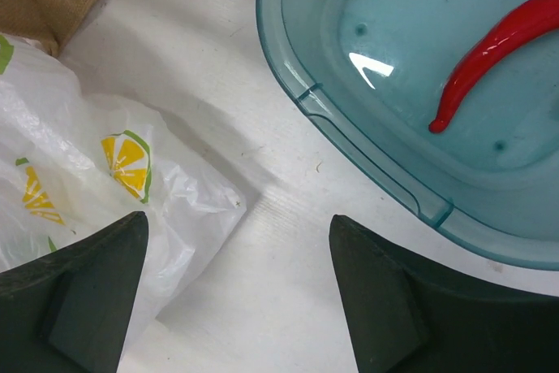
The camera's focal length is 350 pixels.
lateral gap to the translucent teal tray at (367, 41):
10 centimetres to the right
nearer jaws the brown bag at (31, 10) vs the long red pepper at (554, 10):
the long red pepper
the translucent teal tray at (367, 41) depth estimate:
26 centimetres
